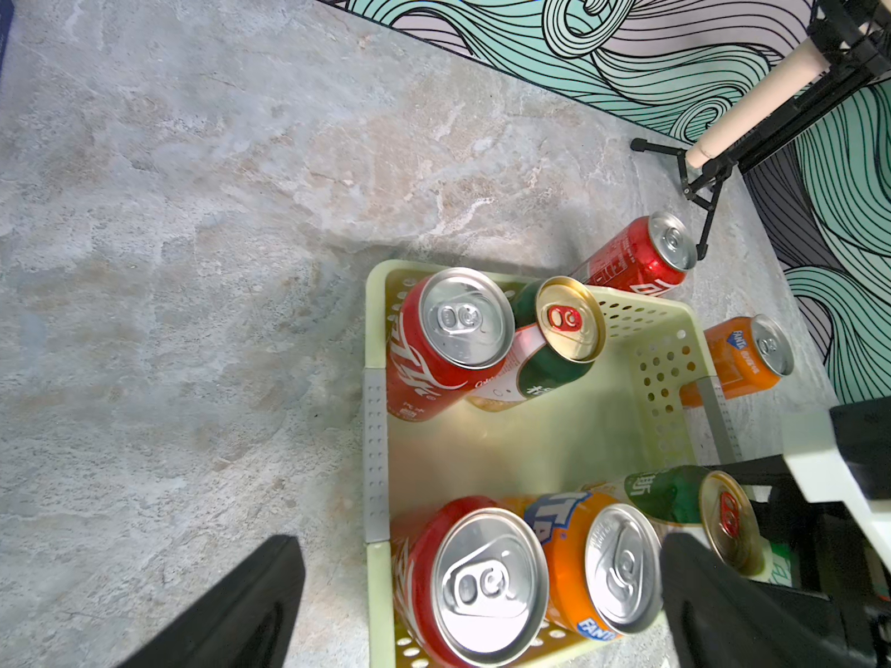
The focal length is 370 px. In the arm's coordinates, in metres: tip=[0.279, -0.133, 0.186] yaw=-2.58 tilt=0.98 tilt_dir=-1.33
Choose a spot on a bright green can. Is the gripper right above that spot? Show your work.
Bright green can: at (559, 342)
Where the gripper would land: (393, 541)
Error right in the image ≈ 0.080 m
Error up in the image ≈ 0.096 m
Image right, in the arm's axes = (cos(yaw), sin(yaw)) = (cos(-2.58), sin(-2.58)) = (-0.846, -0.533)
Image up, in the arm's axes = (-sin(yaw), cos(yaw)) = (0.533, -0.846)
Move = error right × image right + error up × image up = 0.080 × (-0.846, -0.533) + 0.096 × (0.533, -0.846) = (-0.017, -0.124) m
New position = tip + move = (0.279, -0.133) + (-0.017, -0.124) = (0.262, -0.257) m
Length of the move = √((-0.017)² + (-0.124)²) = 0.125 m
Lined up (within 0.02 m)? 0.125 ≥ 0.02, so no
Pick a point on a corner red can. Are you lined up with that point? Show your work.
Corner red can: at (451, 335)
Where the gripper would land: (393, 541)
Error right in the image ≈ 0.014 m
Error up in the image ≈ 0.087 m
Image right, in the arm's axes = (cos(yaw), sin(yaw)) = (cos(-2.58), sin(-2.58)) = (-0.846, -0.533)
Image up, in the arm's axes = (-sin(yaw), cos(yaw)) = (0.533, -0.846)
Move = error right × image right + error up × image up = 0.014 × (-0.846, -0.533) + 0.087 × (0.533, -0.846) = (0.035, -0.081) m
New position = tip + move = (0.279, -0.133) + (0.035, -0.081) = (0.314, -0.214) m
Length of the move = √(0.035² + (-0.081)²) = 0.088 m
Lined up (within 0.02 m)? 0.088 ≥ 0.02, so no
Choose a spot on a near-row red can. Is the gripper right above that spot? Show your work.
Near-row red can: at (470, 560)
Where the gripper would land: (393, 541)
Error right in the image ≈ 0.026 m
Error up in the image ≈ -0.007 m
Image right, in the arm's axes = (cos(yaw), sin(yaw)) = (cos(-2.58), sin(-2.58)) = (-0.846, -0.533)
Image up, in the arm's axes = (-sin(yaw), cos(yaw)) = (0.533, -0.846)
Move = error right × image right + error up × image up = 0.026 × (-0.846, -0.533) + (-0.007) × (0.533, -0.846) = (-0.026, -0.008) m
New position = tip + move = (0.279, -0.133) + (-0.026, -0.008) = (0.253, -0.141) m
Length of the move = √((-0.026)² + (-0.008)²) = 0.027 m
Lined up (within 0.02 m)? 0.027 ≥ 0.02, so no
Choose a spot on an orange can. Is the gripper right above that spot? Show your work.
Orange can: at (748, 342)
Where the gripper would land: (393, 541)
Error right in the image ≈ 0.283 m
Error up in the image ≈ 0.136 m
Image right, in the arm's axes = (cos(yaw), sin(yaw)) = (cos(-2.58), sin(-2.58)) = (-0.846, -0.533)
Image up, in the arm's axes = (-sin(yaw), cos(yaw)) = (0.533, -0.846)
Move = error right × image right + error up × image up = 0.283 × (-0.846, -0.533) + 0.136 × (0.533, -0.846) = (-0.167, -0.266) m
New position = tip + move = (0.279, -0.133) + (-0.167, -0.266) = (0.112, -0.399) m
Length of the move = √((-0.167)² + (-0.266)²) = 0.314 m
Lined up (within 0.02 m)? 0.314 ≥ 0.02, so no
